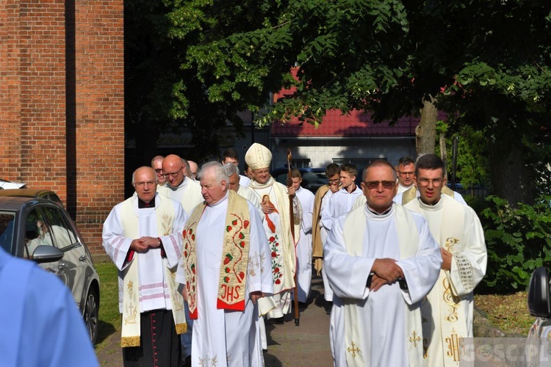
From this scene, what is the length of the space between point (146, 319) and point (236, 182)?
3.29 meters

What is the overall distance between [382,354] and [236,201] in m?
3.13

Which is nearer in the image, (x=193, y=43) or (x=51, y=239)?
(x=51, y=239)

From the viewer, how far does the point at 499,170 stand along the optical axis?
65.2 feet

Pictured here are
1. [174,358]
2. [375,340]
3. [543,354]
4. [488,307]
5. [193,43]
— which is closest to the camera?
[543,354]

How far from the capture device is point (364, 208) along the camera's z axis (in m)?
8.17

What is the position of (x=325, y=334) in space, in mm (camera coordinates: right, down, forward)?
(616, 1874, 16337)

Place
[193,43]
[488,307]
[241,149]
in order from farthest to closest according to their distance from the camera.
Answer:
[241,149]
[193,43]
[488,307]

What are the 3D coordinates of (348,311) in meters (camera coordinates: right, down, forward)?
(0.44, 0.78, 8.00)

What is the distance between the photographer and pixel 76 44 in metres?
26.7

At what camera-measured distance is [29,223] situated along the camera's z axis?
12.0 metres

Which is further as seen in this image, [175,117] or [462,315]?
[175,117]

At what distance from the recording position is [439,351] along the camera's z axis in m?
9.22

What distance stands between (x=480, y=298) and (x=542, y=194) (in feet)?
11.9

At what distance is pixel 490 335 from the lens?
43.2 feet

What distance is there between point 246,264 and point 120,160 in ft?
54.6

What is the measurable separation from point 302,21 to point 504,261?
4.33 meters

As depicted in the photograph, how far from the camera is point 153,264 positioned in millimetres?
11876

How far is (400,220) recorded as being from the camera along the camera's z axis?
8.00 meters

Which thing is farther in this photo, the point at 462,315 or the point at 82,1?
the point at 82,1

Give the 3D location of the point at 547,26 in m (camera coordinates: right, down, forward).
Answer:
(3.66, -2.11, 17.68)

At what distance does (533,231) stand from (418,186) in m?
8.20

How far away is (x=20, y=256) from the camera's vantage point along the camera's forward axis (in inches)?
444
